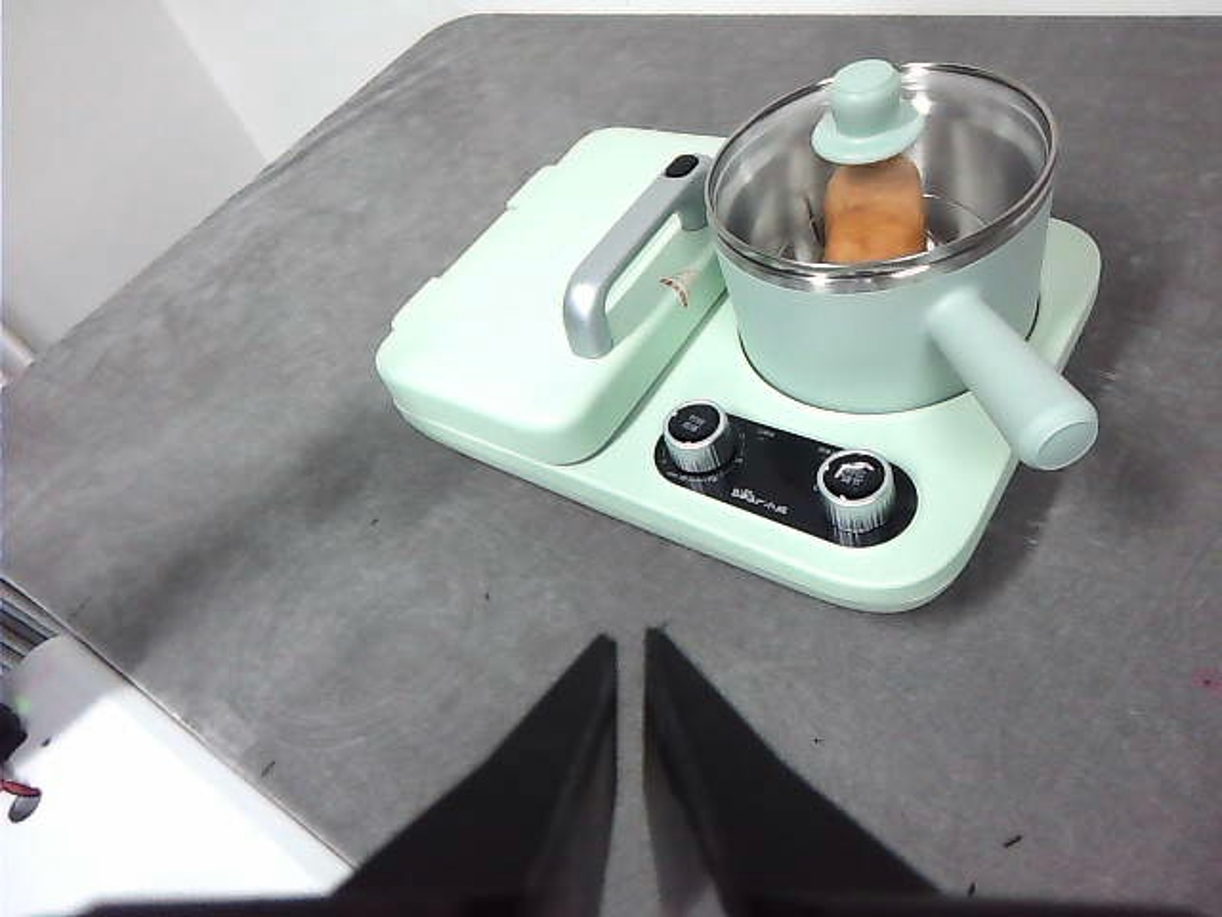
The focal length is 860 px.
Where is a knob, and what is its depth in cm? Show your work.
Pixel: (697, 434)
Opposite edges: (685, 403), (713, 470)
Size in pixels = sqrt((713 - 685)^2 + (470 - 403)^2) = 73 px
Actual size ≈ 3.8 cm
Distance = focal length * actual size / size in pixels = 860 * 3.8 / 73 = 44.8 cm
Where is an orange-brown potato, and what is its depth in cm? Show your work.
Pixel: (871, 205)
Opposite edges: (826, 214), (923, 203)
Size in pixels = sqrt((923 - 826)^2 + (214 - 203)^2) = 98 px
Actual size ≈ 4.3 cm
Distance = focal length * actual size / size in pixels = 860 * 4.3 / 98 = 37.7 cm
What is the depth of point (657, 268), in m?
0.470
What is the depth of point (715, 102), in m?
0.753
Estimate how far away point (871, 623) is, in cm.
41.3
